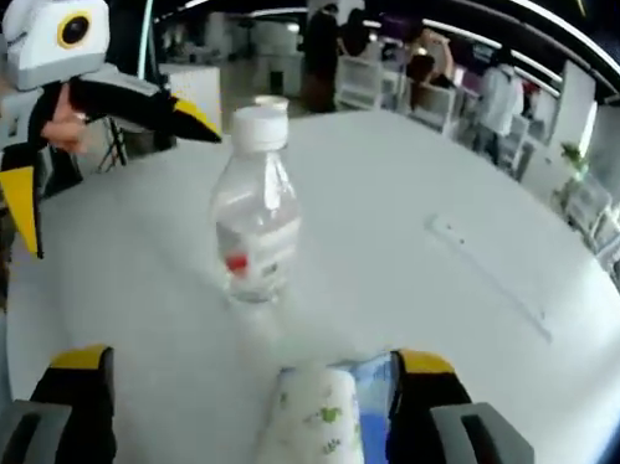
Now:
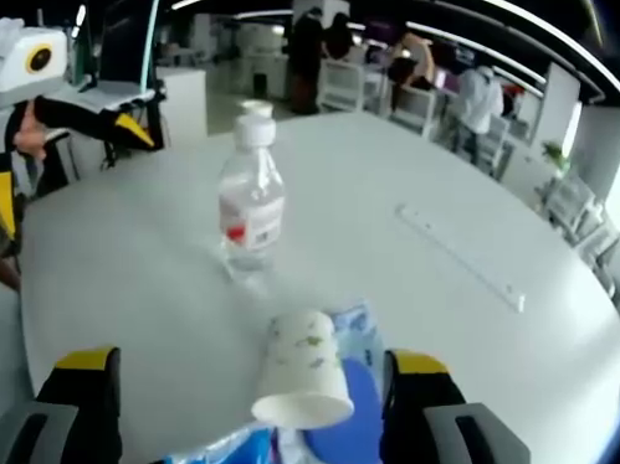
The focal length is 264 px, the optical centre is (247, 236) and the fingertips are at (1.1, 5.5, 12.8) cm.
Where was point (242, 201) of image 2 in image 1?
[243, 227]
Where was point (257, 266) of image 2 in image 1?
[266, 297]
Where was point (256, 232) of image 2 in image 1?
[262, 265]
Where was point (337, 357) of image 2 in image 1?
[357, 428]
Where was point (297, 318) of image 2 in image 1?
[311, 379]
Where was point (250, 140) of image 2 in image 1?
[256, 143]
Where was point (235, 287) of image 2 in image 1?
[240, 321]
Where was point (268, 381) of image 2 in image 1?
[267, 463]
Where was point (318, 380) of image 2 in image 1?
out of view
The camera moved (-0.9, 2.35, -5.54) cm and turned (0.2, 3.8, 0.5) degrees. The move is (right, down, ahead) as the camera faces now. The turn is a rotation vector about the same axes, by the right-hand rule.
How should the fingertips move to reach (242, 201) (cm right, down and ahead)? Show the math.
Same point in image 1: (243, 227)
Lens distortion: small
Corrected for the turn = (243, 227) rotated by (-0.2, -3.8, -0.5) degrees = (225, 228)
Disparity in y = 228 - 201 = 27 px
Pixels from centre = 228 - 236 = -8 px
Depth = (focal length × move down - pixels from centre × move ahead) / disparity = (264 × 2.35 - (-8) × (-5.54)) / 27 = (620.4 - 44.32) / 27 = 576.08 / 27 = 21.3 cm
Right of the camera = (x - centre x) × depth / focal length = (242 - 247) × 21.3 / 264 = -0.4 cm
Down from the camera = (y - centre y) × depth / focal length = (201 - 236) × 21.3 / 264 = -2.8 cm
From the fingertips = (right, down, depth) - fingertips = (-0.4, -2.8, 21.3) - (1.1, 5.5, 12.8) = (-1.5, -8.3, 8.5) cm
Between the fingers? no
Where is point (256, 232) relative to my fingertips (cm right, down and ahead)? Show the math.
Same point in image 1: (262, 265)
Lens distortion: small
Corrected for the turn = (262, 265) rotated by (-0.2, -3.8, -0.5) degrees = (245, 266)
Disparity in y = 266 - 232 = 34 px
Pixels from centre = 266 - 236 = 30 px
Depth = (focal length × move down - pixels from centre × move ahead) / disparity = (264 × 2.35 - 30 × (-5.54)) / 34 = (620.4 - (-166.2)) / 34 = 786.6 / 34 = 23.1 cm
Right of the camera = (x - centre x) × depth / focal length = (256 - 247) × 23.1 / 264 = 0.8 cm
Down from the camera = (y - centre y) × depth / focal length = (232 - 236) × 23.1 / 264 = -0.4 cm
From the fingertips = (right, down, depth) - fingertips = (0.8, -0.4, 23.1) - (1.1, 5.5, 12.8) = (-0.3, -5.9, 10.3) cm
Between the fingers? no
